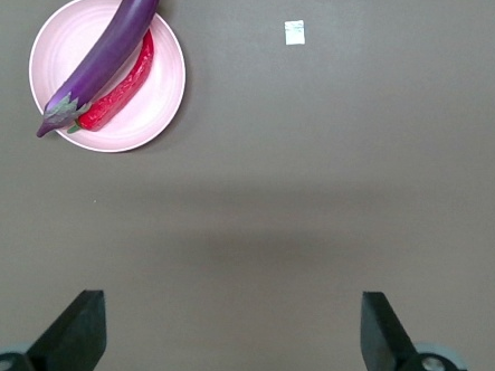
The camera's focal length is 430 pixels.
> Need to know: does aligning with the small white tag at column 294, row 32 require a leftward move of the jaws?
No.
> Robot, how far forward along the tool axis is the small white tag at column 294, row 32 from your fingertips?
41.4 centimeters.
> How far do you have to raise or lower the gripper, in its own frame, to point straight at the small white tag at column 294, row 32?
Up 16.1 centimeters.
